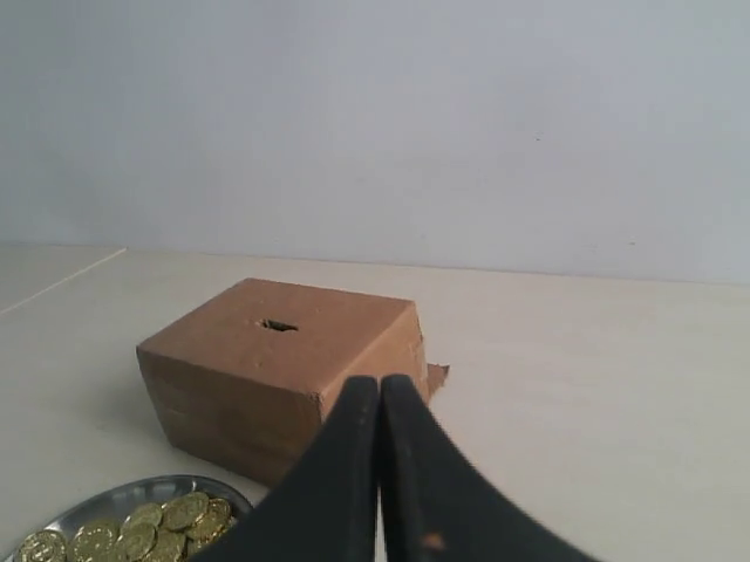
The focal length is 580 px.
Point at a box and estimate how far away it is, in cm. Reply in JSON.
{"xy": [281, 369], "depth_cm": 40.9}
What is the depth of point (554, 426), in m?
0.472
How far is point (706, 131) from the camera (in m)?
0.575
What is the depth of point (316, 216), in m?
0.852
